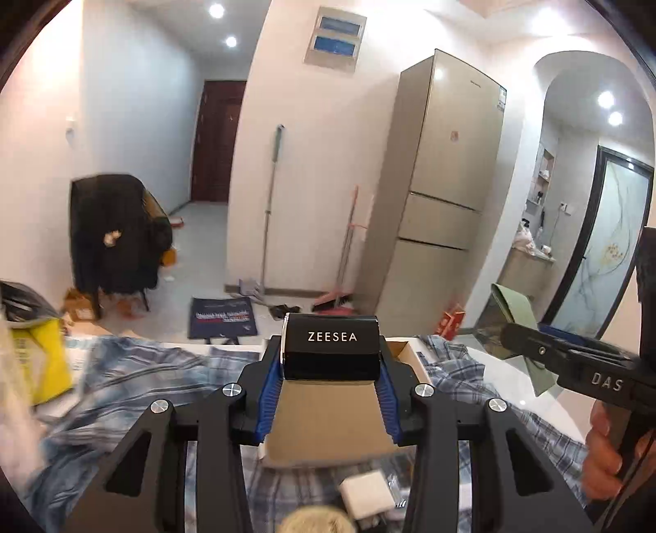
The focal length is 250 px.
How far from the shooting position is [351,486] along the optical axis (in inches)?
7.45

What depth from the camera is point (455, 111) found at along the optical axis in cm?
94.8

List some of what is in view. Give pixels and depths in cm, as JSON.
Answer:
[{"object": "black box", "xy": [331, 349], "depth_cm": 9.9}, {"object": "open cardboard box", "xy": [328, 417], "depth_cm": 30.2}, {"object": "plaid cloth", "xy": [135, 369], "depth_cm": 25.3}, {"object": "white worktop", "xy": [512, 369], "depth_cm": 44.3}]

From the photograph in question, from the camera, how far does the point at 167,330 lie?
1.28 meters

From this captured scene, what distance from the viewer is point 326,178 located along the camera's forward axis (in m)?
1.52

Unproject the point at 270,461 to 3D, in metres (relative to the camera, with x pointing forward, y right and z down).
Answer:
(0.205, -0.059, 0.191)

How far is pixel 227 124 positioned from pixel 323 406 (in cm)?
422.6

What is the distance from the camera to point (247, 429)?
0.06m

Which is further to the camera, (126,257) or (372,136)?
(372,136)

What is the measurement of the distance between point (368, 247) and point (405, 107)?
945 millimetres

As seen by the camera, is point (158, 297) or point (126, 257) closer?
point (126, 257)

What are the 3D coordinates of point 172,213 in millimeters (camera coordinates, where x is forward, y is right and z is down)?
(3118, -2275, -925)

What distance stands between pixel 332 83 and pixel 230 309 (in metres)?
1.61

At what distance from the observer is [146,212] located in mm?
1046

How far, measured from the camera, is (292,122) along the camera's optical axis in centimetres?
131.8

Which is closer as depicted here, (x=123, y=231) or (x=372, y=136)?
(x=123, y=231)

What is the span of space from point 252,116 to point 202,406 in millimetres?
1618

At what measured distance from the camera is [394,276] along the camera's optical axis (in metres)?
1.37
